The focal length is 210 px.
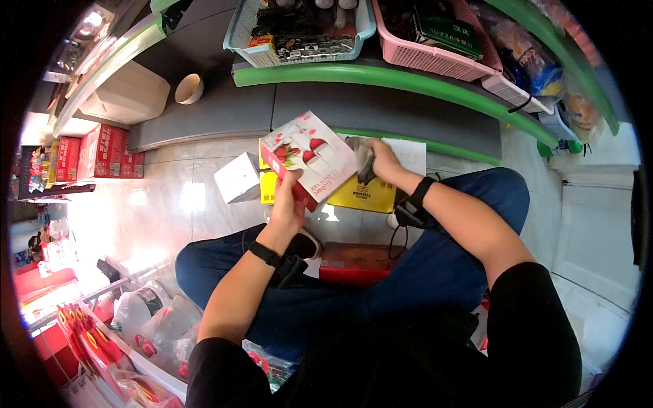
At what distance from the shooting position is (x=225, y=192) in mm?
626

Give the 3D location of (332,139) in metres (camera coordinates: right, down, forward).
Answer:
(0.010, -0.182, 0.463)

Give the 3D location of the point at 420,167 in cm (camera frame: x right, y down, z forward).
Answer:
(28.3, -15.5, 58.3)

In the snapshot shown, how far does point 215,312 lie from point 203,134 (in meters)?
0.776

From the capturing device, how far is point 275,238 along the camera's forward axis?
0.388 m

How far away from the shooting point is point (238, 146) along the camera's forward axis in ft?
2.858

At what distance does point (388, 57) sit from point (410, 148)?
330 millimetres

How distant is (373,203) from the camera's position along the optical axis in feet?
1.920

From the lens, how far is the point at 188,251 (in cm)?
39.4

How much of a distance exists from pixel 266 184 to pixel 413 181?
1.335 ft

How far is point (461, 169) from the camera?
2.577 feet

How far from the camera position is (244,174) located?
0.612 m

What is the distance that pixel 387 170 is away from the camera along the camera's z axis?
1.429ft

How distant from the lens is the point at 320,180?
421 mm

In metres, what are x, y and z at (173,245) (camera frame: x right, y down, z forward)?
(-0.884, 0.157, 0.960)
